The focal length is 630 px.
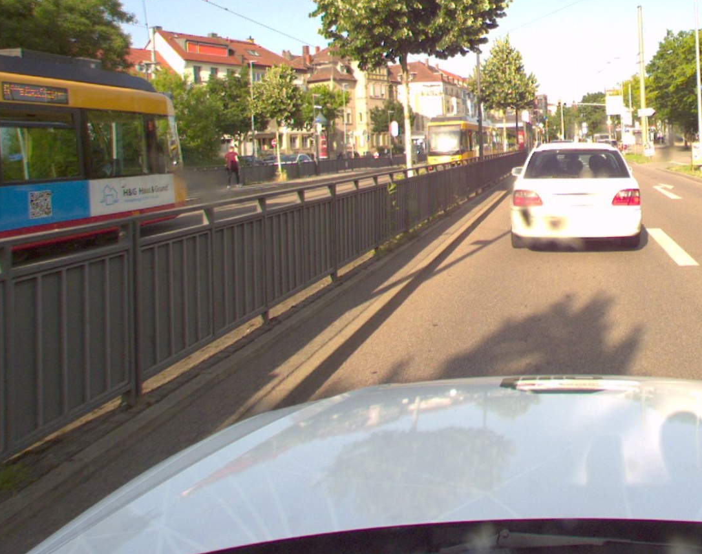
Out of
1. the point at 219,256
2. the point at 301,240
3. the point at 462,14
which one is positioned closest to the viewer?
the point at 219,256

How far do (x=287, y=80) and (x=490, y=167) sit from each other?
15670mm

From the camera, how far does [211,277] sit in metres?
4.50

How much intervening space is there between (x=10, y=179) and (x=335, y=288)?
7319 mm

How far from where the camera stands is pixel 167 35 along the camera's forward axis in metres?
81.0

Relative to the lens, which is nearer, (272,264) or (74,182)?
(272,264)

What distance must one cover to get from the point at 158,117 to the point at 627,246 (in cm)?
1131

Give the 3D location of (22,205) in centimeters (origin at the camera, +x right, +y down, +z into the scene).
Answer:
(-482, -123, 1163)

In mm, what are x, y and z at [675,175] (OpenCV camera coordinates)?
(12256, -3480, 21785)

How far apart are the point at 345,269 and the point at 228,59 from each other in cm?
8202

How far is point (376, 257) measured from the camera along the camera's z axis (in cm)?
755

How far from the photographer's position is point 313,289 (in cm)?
622

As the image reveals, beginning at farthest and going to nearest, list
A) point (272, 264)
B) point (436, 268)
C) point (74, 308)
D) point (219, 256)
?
point (436, 268) → point (272, 264) → point (219, 256) → point (74, 308)

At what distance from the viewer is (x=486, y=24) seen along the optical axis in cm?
1112

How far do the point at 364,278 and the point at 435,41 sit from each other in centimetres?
686

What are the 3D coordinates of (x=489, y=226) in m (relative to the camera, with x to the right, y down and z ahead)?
(2.36, -0.77, 10.81)

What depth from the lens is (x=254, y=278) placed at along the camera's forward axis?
501 cm

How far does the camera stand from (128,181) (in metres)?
13.8

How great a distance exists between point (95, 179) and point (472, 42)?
7.14 m

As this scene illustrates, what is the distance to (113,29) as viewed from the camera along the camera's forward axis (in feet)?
100

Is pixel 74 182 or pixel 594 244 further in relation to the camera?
pixel 74 182

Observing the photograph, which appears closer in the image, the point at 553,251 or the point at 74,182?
the point at 553,251

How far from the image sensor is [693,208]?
1169 centimetres
